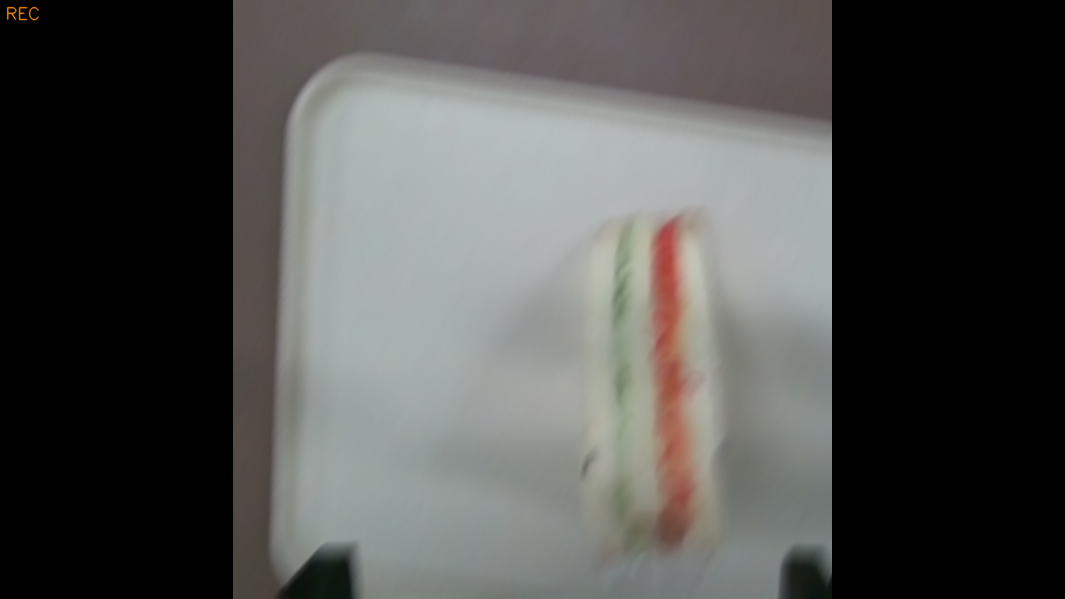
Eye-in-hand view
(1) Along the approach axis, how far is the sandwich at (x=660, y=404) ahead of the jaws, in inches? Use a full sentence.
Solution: Along where the gripper points, the separation between its tips and the sandwich at (x=660, y=404) is 4.2 in.
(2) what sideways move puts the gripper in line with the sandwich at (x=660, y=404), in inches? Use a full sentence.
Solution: The off-center distance of the sandwich at (x=660, y=404) from the gripper centerline is 1.0 in to the right.
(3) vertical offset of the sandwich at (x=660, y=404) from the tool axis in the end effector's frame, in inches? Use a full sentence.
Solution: The TCP, moving up or down in the tool frame to center on the sandwich at (x=660, y=404), needs to go 0.3 in up.
